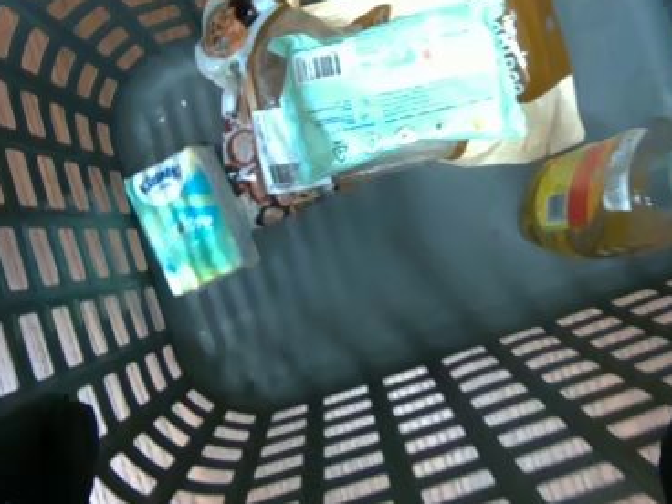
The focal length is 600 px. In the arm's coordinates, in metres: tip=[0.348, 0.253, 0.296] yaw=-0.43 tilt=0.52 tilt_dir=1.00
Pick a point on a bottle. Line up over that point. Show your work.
Bottle: pixel (619, 194)
Where the gripper would land: (334, 302)
Gap right in the image ≈ 0.116 m
Gap up in the image ≈ 0.054 m
Image right, in the arm's axes = (cos(yaw), sin(yaw)) = (cos(-0.43), sin(-0.43)) = (0.909, -0.417)
Image up, in the arm's axes = (-sin(yaw), cos(yaw)) = (0.417, 0.909)
Move = gap right × image right + gap up × image up = 0.116 × (0.909, -0.417) + 0.054 × (0.417, 0.909) = (0.128, 0.001) m
Goal = tip + move = (0.348, 0.253) + (0.128, 0.001) = (0.476, 0.254) m
Length of the move = √(0.128² + 0.001²) = 0.128 m
Already lined up (within 0.02 m)? 0.128 ≥ 0.02, so no
